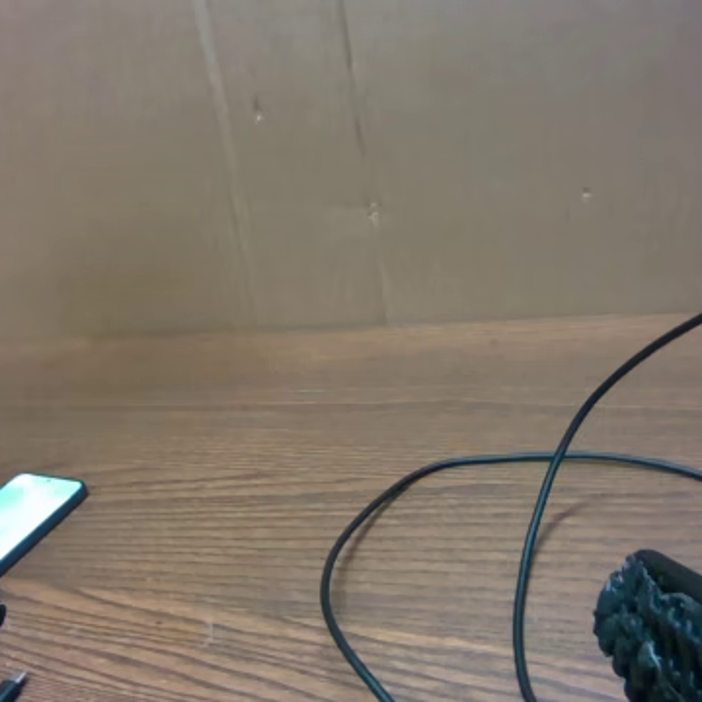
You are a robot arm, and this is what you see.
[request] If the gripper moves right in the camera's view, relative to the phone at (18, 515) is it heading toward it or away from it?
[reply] away from it
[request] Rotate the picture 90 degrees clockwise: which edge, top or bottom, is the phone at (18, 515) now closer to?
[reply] top
